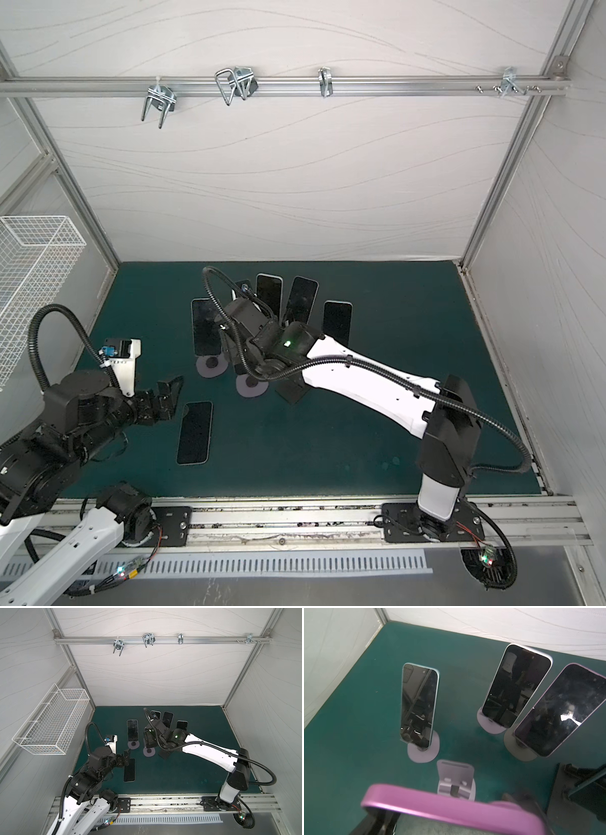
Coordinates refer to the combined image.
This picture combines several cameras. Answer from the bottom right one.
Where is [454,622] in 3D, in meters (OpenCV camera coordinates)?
(-0.002, -0.330, 0.503)

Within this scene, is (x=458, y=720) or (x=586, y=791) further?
(x=458, y=720)

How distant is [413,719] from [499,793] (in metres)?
0.231

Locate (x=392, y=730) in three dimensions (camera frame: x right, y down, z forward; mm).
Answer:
(-172, 22, 382)

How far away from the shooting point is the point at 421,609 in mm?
507

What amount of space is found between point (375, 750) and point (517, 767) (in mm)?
352

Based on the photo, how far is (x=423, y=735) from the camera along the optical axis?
0.278 metres

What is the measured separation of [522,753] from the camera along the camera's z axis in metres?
0.334

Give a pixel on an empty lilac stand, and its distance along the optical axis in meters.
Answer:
(455, 784), 0.260 meters

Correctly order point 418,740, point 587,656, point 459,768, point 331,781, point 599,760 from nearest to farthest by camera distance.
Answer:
point 459,768, point 418,740, point 599,760, point 331,781, point 587,656

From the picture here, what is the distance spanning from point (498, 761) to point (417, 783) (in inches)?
7.56

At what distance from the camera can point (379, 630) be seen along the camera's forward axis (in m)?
0.581

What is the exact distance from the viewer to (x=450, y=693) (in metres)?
0.415

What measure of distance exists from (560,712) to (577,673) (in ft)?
0.197

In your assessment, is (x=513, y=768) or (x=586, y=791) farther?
(x=513, y=768)

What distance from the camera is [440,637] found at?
51.4 centimetres

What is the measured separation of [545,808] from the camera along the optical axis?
0.291 m

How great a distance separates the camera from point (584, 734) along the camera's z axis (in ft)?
1.122

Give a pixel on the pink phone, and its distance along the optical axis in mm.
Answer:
(435, 802), 52 mm
